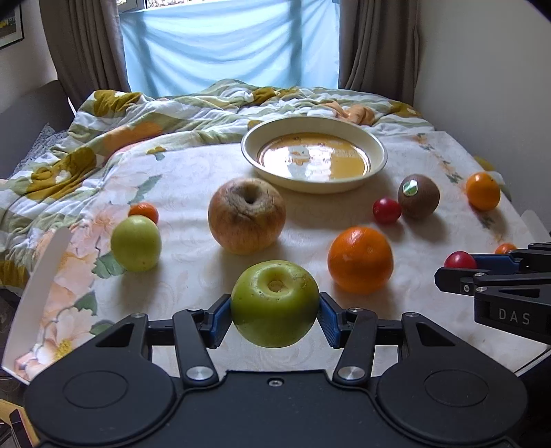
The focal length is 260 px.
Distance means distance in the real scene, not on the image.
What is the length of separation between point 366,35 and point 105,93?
1.31 m

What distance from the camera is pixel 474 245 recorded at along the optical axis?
239mm

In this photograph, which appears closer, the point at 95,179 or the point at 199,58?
the point at 95,179

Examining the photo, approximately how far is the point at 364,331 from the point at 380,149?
300mm

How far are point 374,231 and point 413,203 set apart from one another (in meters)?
0.09

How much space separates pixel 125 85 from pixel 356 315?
5.360ft

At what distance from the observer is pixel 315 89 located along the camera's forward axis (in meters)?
1.12

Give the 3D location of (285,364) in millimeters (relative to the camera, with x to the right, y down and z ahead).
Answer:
(7, 90, 173)

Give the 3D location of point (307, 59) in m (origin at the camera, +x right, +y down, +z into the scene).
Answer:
(0.187, -1.073, 1.239)

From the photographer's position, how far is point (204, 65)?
1.21 m

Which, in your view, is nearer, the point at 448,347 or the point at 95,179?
the point at 448,347

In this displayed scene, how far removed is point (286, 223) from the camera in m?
0.27

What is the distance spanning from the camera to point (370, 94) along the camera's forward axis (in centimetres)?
112.3

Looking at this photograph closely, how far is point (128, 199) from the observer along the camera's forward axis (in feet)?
1.02

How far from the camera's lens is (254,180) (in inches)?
8.90

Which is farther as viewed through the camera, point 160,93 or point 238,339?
point 160,93

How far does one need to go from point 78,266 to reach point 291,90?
1157 millimetres

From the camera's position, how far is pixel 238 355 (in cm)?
17.8

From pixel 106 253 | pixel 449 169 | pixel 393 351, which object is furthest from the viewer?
pixel 449 169

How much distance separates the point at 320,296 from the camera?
134 mm

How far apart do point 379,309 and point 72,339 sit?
0.943ft

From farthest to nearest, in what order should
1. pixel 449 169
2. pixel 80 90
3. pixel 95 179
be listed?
1. pixel 80 90
2. pixel 95 179
3. pixel 449 169

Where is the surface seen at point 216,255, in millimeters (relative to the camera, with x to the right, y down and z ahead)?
(-57, 14, 243)
